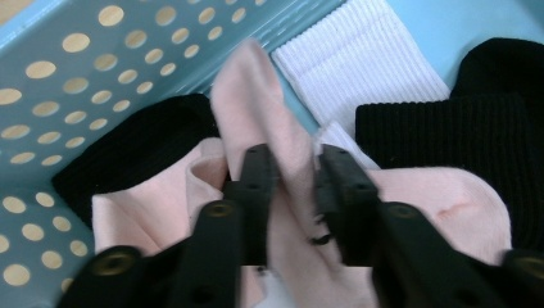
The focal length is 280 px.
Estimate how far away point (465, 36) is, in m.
0.16
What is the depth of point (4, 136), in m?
0.11
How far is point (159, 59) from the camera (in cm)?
12.9
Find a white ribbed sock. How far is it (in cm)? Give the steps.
Position in the image: (352, 63)
Edge pixels: (310, 108), (412, 39)
Apparent size = √((412 − 310)² + (108 − 39)²) = 123 px
True size ≈ 6.8 cm
Distance = focal length × true size ÷ apparent size = 280 × 6.8 ÷ 123 = 15.5 cm
